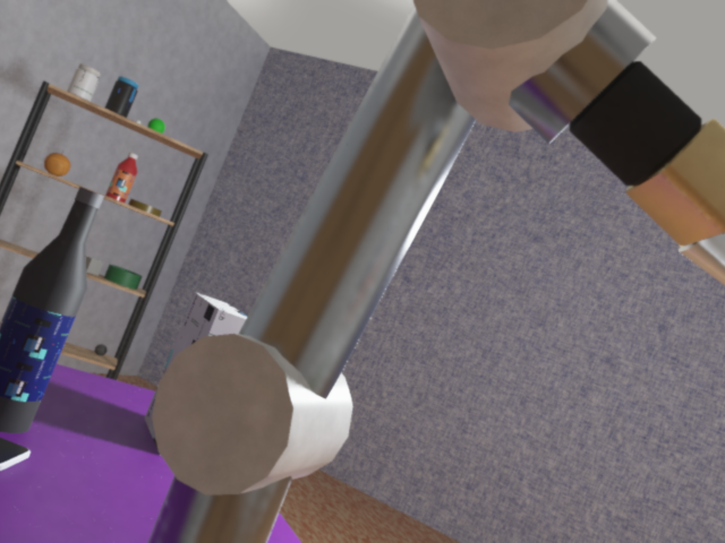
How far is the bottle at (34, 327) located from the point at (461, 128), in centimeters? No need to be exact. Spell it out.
fifty-seven centimetres
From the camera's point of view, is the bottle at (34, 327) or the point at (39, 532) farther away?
the bottle at (34, 327)
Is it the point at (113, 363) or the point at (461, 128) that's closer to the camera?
the point at (461, 128)
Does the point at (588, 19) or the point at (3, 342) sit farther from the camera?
the point at (3, 342)
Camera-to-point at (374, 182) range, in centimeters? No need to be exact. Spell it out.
forty-six centimetres
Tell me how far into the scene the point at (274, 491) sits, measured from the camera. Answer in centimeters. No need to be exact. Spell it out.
forty-seven centimetres
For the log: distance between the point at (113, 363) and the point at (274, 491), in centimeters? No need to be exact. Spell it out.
one hundred ninety-four centimetres
